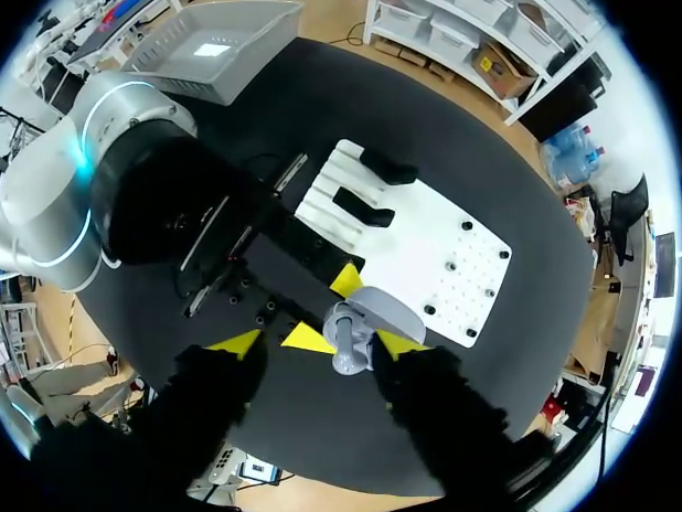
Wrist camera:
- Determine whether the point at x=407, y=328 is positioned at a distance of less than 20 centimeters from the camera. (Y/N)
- Y.
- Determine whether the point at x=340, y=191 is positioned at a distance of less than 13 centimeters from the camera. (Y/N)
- N.
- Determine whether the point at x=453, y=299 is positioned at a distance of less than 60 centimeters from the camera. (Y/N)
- Y.
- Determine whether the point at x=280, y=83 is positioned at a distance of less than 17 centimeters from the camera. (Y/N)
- N.
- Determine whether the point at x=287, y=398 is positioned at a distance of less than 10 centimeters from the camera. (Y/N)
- N.
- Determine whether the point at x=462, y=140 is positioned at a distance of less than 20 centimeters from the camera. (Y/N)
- N.
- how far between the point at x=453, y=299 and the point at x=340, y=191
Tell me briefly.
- Roughly 19.5 centimeters in a straight line.
